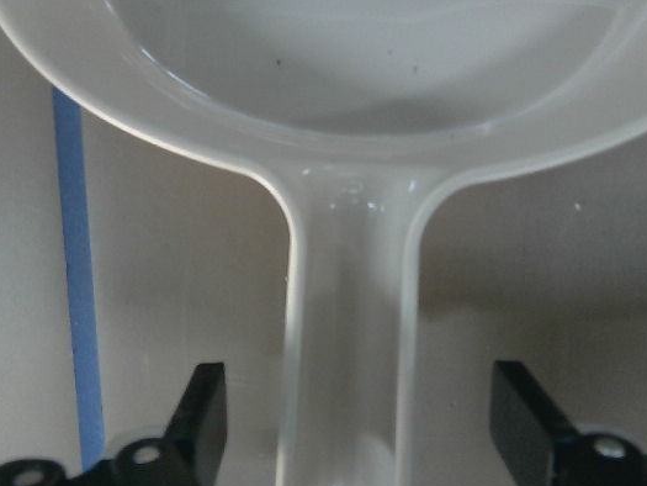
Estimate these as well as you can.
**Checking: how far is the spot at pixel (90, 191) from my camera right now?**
~20.4 cm

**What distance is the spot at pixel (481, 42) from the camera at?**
~18.9 cm

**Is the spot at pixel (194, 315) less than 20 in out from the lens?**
yes

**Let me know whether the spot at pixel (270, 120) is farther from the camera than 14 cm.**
yes

